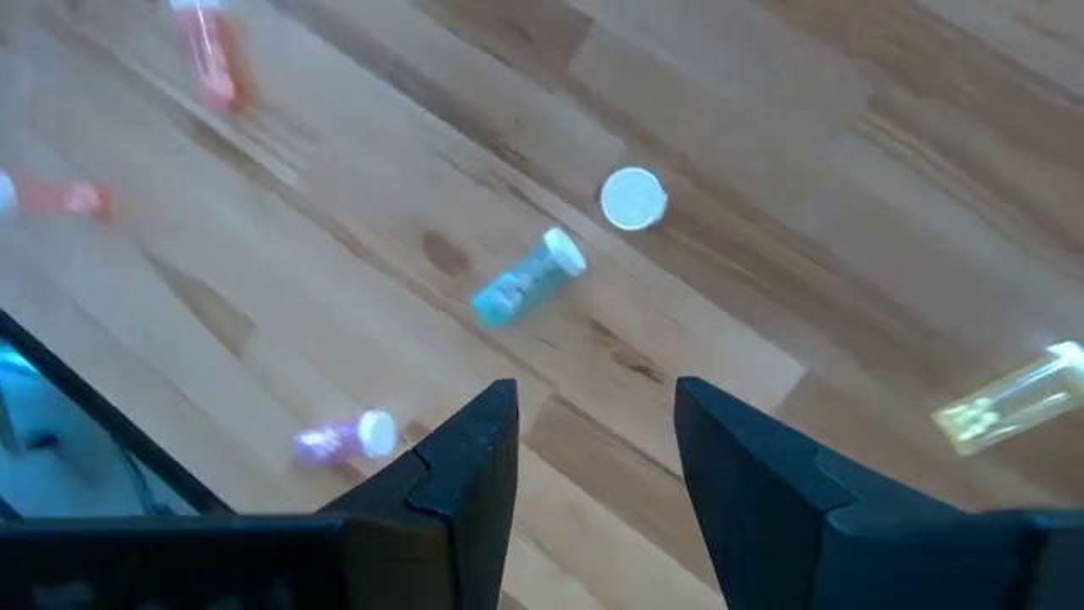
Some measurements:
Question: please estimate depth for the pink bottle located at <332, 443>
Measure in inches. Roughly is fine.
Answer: Approx. 14 inches

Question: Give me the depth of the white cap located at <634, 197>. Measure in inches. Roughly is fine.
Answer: Approx. 9 inches

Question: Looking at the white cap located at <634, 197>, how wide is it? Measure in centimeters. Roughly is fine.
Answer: Approx. 3 centimeters

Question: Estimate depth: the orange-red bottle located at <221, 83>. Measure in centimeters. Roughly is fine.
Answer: Approx. 35 centimeters

